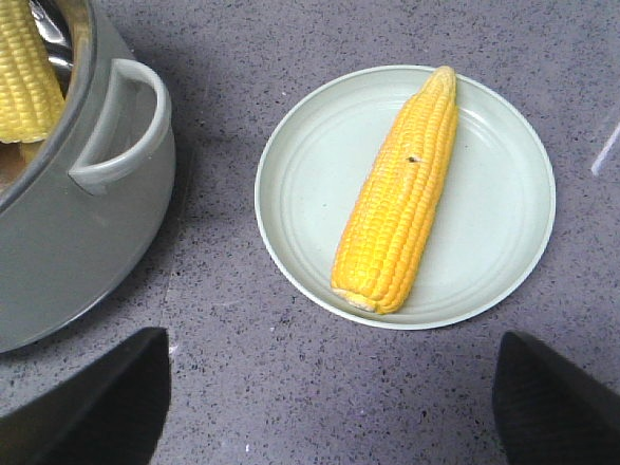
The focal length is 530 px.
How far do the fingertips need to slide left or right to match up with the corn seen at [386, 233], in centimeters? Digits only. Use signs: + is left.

-3.0

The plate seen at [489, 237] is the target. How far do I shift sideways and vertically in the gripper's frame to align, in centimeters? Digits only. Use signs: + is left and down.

(-10.2, 5.4)

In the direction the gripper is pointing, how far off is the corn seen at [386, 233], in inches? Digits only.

7.5

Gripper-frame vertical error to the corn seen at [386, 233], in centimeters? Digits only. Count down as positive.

3.8

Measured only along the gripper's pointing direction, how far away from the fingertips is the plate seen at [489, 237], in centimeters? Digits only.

22.4

